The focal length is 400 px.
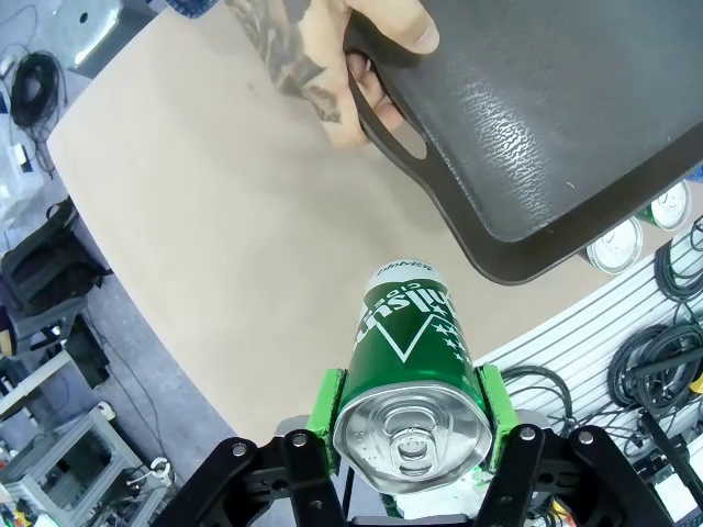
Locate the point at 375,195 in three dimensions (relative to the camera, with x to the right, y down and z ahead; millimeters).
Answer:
(27, -79, 433)

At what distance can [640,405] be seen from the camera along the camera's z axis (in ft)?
1.99

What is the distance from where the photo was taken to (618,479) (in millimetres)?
74

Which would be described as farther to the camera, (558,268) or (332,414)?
(558,268)

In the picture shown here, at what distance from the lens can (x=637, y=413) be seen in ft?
2.05

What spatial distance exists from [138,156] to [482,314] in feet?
1.55

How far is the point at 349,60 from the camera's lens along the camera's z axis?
0.23 meters

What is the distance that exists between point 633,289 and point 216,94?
712 millimetres

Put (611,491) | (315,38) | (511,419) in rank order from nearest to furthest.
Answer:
(611,491)
(511,419)
(315,38)

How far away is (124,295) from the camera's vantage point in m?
1.54

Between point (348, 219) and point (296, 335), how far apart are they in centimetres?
16.4

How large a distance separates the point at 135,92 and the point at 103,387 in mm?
1834

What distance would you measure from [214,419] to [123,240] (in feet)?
4.73

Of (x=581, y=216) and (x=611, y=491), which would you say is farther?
(x=581, y=216)

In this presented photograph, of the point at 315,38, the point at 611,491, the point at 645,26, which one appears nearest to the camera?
the point at 611,491

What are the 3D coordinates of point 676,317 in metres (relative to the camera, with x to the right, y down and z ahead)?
(0.621, 0.095, 0.575)

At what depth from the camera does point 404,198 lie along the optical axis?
0.43 m

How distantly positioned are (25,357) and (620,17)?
2.62m

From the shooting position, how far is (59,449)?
1.43 meters

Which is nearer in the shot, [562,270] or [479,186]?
[479,186]

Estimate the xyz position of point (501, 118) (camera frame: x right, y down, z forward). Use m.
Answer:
(0.105, -0.105, 0.251)

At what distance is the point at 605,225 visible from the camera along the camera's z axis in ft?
0.78

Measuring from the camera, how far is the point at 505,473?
8.5 centimetres
